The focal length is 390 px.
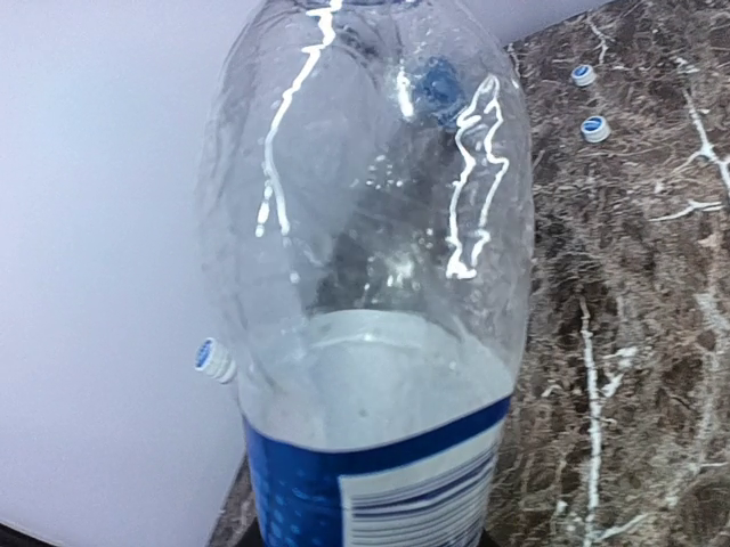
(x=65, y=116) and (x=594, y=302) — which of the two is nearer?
(x=594, y=302)

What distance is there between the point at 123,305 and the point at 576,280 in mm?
583

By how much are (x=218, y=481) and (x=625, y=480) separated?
1.951ft

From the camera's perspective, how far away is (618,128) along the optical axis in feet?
1.142

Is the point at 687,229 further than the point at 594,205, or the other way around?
the point at 594,205

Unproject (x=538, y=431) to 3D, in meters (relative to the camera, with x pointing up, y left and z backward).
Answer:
(-0.124, -0.145, -0.269)

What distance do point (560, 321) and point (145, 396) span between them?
56.1 centimetres

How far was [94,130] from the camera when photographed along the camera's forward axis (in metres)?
0.493

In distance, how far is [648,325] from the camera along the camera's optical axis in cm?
24.0

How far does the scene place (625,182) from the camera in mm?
314

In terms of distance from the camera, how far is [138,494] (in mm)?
486

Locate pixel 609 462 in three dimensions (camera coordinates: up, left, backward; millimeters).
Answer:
(-131, -178, -212)

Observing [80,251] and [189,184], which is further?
[189,184]

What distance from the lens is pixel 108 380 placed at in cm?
48.9

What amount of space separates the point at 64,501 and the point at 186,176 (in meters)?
0.566

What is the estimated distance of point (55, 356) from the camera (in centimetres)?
44.3

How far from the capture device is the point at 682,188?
26.0cm

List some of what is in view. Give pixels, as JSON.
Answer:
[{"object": "bottle", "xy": [365, 228]}]
